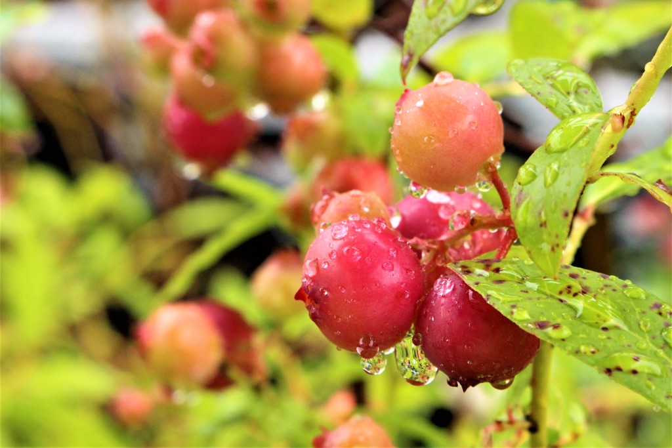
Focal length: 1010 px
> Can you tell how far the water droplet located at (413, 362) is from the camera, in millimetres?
103 mm, roughly.
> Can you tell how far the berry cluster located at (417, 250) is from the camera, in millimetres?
103 mm, roughly.
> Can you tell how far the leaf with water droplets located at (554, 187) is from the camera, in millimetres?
86 mm, roughly.
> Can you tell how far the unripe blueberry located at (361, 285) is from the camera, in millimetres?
95 mm, roughly.
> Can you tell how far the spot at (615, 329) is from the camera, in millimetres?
90 mm, roughly.
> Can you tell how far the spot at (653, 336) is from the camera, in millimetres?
91 mm, roughly.
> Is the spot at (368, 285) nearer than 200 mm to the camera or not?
yes
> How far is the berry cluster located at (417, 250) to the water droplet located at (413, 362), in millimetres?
roughly 12 mm
